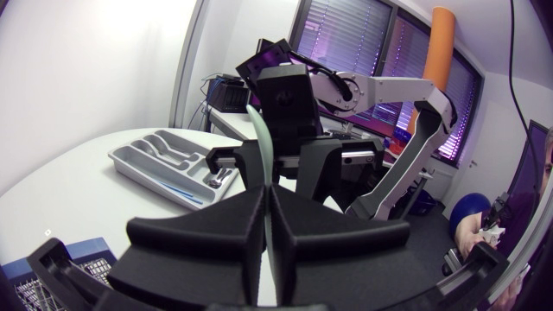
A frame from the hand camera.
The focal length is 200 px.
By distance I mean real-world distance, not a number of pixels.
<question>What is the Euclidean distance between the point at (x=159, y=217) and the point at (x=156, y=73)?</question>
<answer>85.9cm</answer>
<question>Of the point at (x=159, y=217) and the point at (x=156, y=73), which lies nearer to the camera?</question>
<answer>the point at (x=159, y=217)</answer>
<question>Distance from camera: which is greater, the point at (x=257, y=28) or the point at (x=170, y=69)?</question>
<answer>the point at (x=257, y=28)</answer>
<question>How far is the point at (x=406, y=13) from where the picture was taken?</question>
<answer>168.9cm</answer>
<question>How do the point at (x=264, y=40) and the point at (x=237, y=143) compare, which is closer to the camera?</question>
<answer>the point at (x=237, y=143)</answer>
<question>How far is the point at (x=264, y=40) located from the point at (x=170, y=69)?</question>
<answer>61.2cm</answer>
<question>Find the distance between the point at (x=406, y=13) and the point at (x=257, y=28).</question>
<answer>202.4cm</answer>
